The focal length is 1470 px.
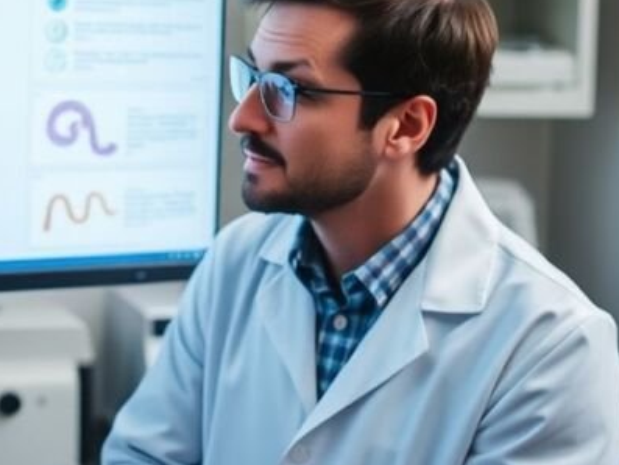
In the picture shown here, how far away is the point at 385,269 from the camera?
1.47 metres

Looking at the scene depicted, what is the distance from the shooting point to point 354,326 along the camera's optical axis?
1.50m

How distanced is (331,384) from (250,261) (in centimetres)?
22

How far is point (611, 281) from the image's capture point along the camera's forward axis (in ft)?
8.27

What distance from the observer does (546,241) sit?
2.80m

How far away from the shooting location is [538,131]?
9.13ft

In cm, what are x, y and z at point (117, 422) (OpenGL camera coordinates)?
(-21, -21, -163)

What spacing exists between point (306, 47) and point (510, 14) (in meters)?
1.31

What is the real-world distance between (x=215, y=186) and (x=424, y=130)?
272mm

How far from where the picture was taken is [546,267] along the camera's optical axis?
1.45 meters

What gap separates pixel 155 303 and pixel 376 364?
0.88 meters

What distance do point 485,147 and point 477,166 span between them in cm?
4

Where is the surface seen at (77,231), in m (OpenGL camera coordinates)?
(-0.25, 0.00, -1.59)

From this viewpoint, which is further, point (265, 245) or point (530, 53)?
point (530, 53)

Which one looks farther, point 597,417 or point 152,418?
point 152,418

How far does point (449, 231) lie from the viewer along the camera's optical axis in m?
1.47

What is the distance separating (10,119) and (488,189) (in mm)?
1198

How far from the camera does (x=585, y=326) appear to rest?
1370 mm

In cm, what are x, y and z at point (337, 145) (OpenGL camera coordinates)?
(3, 9, -148)

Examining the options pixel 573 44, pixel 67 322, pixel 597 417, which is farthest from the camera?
pixel 573 44

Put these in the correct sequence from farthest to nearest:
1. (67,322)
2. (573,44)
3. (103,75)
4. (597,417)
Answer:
(573,44)
(67,322)
(103,75)
(597,417)

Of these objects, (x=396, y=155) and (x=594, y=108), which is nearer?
(x=396, y=155)

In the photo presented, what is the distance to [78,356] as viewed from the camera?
6.75 feet
